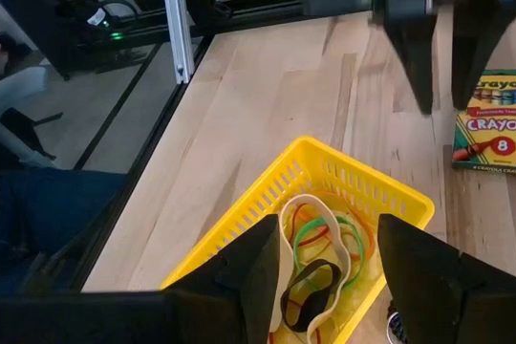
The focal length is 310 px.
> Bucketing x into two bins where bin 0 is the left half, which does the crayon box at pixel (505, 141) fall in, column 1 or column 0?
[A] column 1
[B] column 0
A
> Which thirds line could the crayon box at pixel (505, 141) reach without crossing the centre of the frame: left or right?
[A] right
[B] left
A
